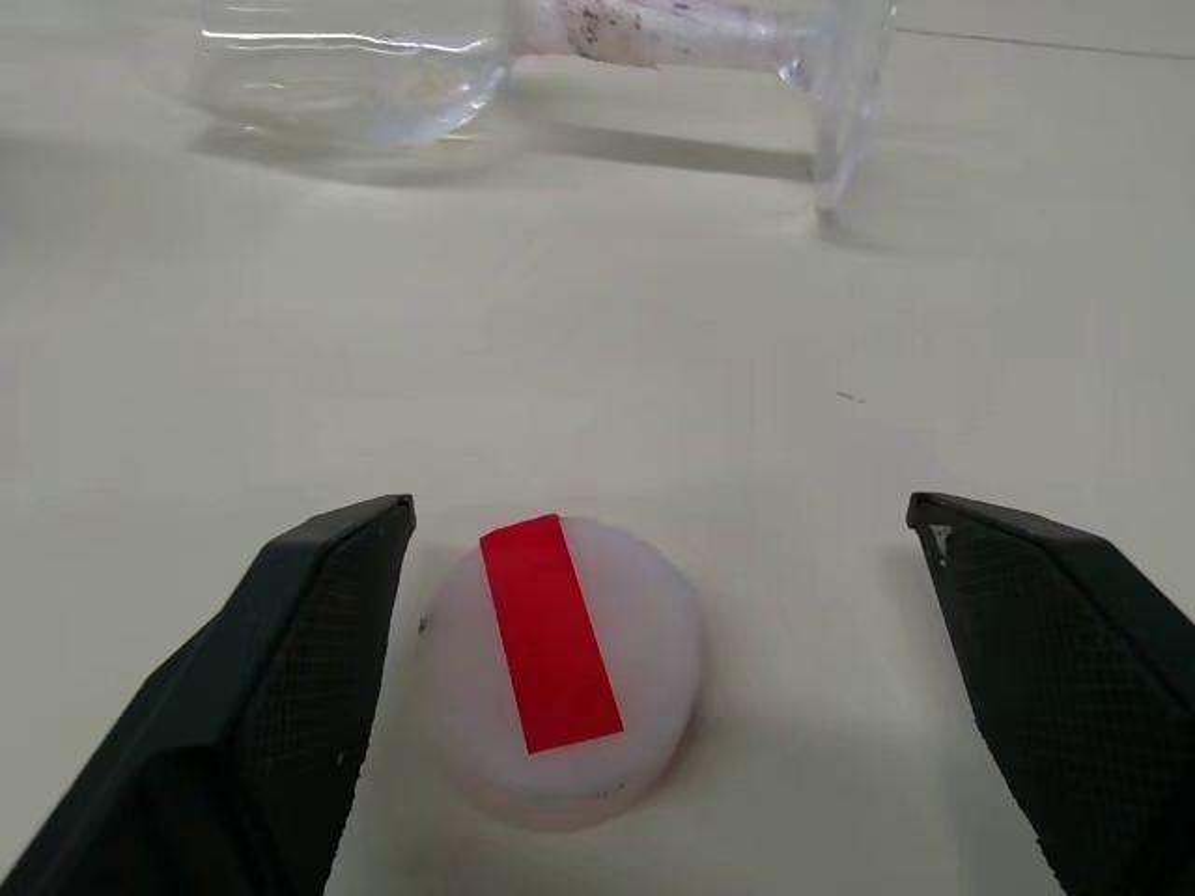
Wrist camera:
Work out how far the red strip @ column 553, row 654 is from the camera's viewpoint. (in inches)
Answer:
3.5 in.
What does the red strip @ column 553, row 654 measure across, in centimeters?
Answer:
Roughly 1.1 cm.
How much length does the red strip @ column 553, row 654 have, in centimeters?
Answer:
Roughly 2.9 cm.
